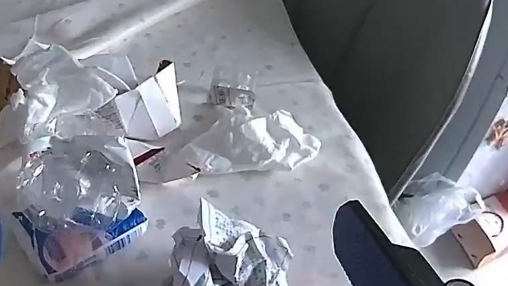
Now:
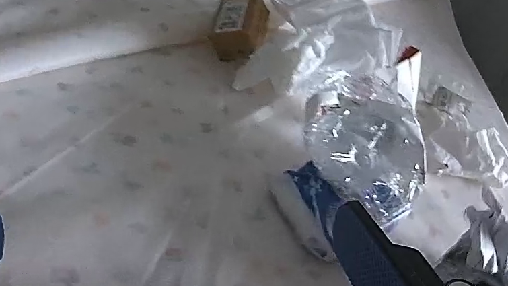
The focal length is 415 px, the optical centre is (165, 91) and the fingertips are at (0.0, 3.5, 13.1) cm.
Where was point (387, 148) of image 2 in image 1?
[97, 175]
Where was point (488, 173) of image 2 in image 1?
[265, 161]
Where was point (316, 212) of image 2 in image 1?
[35, 243]
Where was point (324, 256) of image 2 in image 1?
[47, 277]
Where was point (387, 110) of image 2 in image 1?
[93, 141]
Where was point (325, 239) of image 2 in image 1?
[42, 264]
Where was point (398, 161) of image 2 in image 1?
[104, 185]
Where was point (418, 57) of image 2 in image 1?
[169, 70]
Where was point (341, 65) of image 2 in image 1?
[73, 105]
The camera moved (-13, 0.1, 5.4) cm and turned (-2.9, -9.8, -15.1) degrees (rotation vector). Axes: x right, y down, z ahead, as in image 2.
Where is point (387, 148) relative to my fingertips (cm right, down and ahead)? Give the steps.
In image 1: (97, 175)
Lens distortion: too large to triangulate
Depth ≈ 19.8 cm
Right of the camera ≈ 11.9 cm
Down from the camera ≈ 3.0 cm
Offset = (right, down, depth) − fingertips = (11.9, 3.0, 19.8) − (0.0, 3.5, 13.1) = (11.9, -0.5, 6.7) cm
Between the fingers? no
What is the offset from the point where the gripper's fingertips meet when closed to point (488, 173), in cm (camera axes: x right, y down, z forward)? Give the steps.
In image 1: (265, 161)
Lens distortion: too large to triangulate
Depth ≈ 23.6 cm
Right of the camera ≈ 24.2 cm
Down from the camera ≈ 6.1 cm
Offset = (right, down, depth) − fingertips = (24.2, 6.1, 23.6) − (0.0, 3.5, 13.1) = (24.2, 2.6, 10.5) cm
Between the fingers? no
